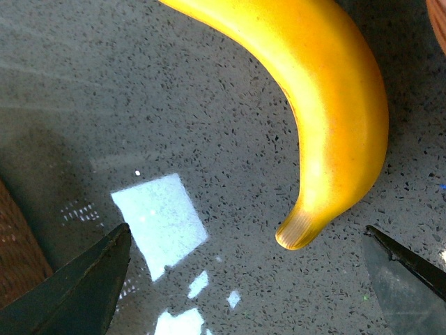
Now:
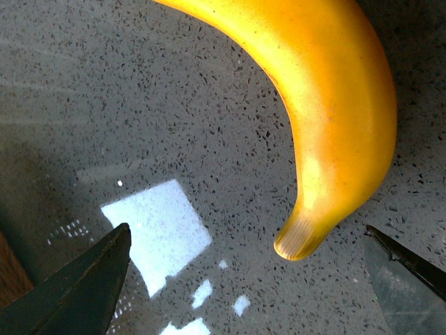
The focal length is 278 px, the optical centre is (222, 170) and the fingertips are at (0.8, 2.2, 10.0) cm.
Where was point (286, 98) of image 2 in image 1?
[296, 109]
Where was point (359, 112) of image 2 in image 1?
[357, 126]
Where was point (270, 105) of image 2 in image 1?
[280, 112]
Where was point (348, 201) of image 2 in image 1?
[343, 201]
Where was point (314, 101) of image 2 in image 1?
[320, 114]
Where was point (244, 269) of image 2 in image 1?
[247, 257]
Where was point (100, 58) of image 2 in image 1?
[128, 59]
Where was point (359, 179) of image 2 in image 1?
[353, 182]
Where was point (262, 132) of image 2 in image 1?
[271, 136]
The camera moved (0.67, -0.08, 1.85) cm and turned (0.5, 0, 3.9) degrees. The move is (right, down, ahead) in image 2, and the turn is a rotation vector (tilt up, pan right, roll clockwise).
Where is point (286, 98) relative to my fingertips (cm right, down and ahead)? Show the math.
In image 1: (296, 109)
Lens distortion: small
With the camera's turn undone = (296, 109) rotated by (-0.5, 0, -3.9) degrees = (292, 107)
Disparity in y = 107 − 98 = 9 px, too small to triangulate
Depth by eye ≈ 10.6 cm
Right of the camera = (x − centre x) × depth / focal length = (286 − 222) × 10.6 / 278 = 2.4 cm
Down from the camera = (y − centre y) × depth / focal length = (98 − 170) × 10.6 / 278 = -2.7 cm
Offset = (right, down, depth) − fingertips = (2.4, -2.7, 10.6) − (0.8, 2.2, 10.0) = (1.6, -4.9, 0.6) cm
Would closing now pinch that exact spot? no
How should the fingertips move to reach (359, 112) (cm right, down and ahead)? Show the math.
In image 1: (357, 126)
Lens distortion: small
With the camera's turn undone = (357, 126) rotated by (-0.5, 0, -3.9) degrees = (354, 119)
Disparity in y = 119 − 112 = 7 px, too small to triangulate
Depth by eye ≈ 9.2 cm
Right of the camera = (x − centre x) × depth / focal length = (359 − 222) × 9.2 / 278 = 4.5 cm
Down from the camera = (y − centre y) × depth / focal length = (112 − 170) × 9.2 / 278 = -1.9 cm
Offset = (right, down, depth) − fingertips = (4.5, -1.9, 9.2) − (0.8, 2.2, 10.0) = (3.7, -4.1, -0.8) cm
Would closing now pinch that exact spot? no
